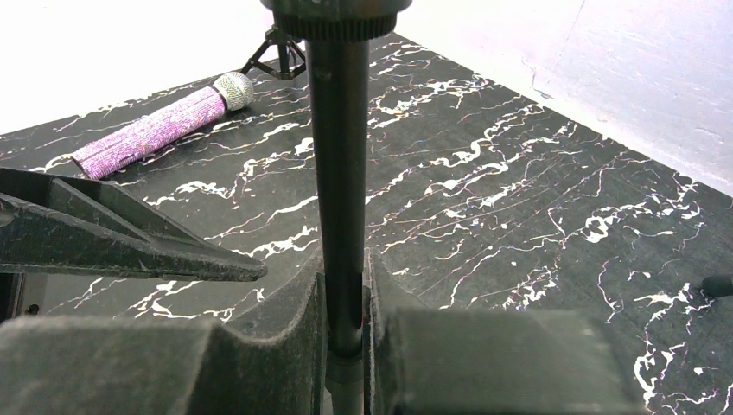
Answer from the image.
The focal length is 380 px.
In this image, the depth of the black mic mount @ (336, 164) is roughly 3.2 in.
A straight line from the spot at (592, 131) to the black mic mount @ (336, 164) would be 22.0 in long.
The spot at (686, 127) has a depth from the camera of 18.0 in.
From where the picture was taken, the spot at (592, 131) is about 20.6 in away.
